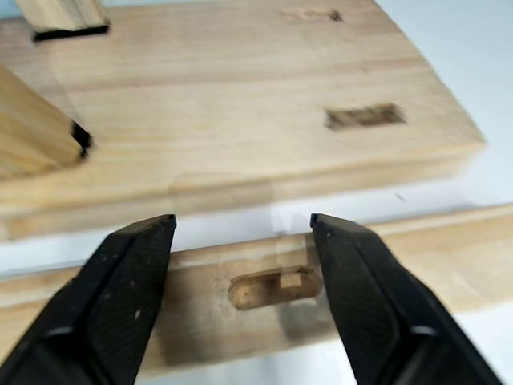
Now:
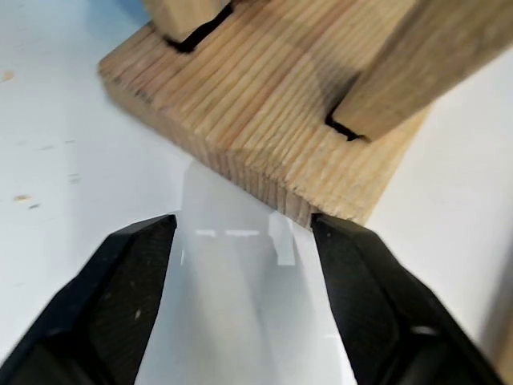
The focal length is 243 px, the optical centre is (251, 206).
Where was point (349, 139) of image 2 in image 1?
moved
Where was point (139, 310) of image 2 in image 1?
on the gripper
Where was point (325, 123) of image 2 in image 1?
moved
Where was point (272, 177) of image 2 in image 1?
moved
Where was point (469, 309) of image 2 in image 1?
out of view
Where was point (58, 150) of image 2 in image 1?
out of view
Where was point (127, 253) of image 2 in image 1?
on the gripper
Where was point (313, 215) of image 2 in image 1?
on the gripper
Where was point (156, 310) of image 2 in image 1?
on the gripper
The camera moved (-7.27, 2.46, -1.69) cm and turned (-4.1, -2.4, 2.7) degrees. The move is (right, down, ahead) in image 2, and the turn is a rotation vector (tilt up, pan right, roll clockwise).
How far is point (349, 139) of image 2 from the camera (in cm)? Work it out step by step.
Match in image 1: it moved, so can't triangulate
Depth by eye ≈ 10.5 cm
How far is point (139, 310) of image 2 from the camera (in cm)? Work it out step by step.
Match in image 1: it moves with the camera, so can't triangulate
Depth by eye ≈ 7.0 cm
